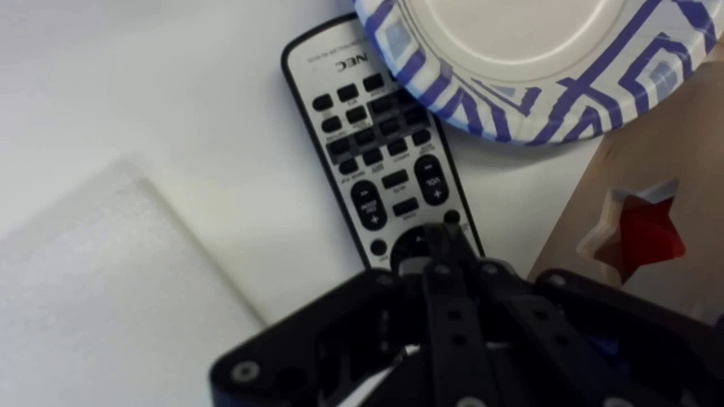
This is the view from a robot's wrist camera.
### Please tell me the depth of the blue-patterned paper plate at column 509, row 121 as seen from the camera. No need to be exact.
6 inches

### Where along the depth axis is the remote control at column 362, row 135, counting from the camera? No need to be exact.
7 inches

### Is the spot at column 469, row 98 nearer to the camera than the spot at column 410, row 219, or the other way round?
the spot at column 469, row 98

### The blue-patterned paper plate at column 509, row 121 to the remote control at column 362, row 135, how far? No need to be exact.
2 inches

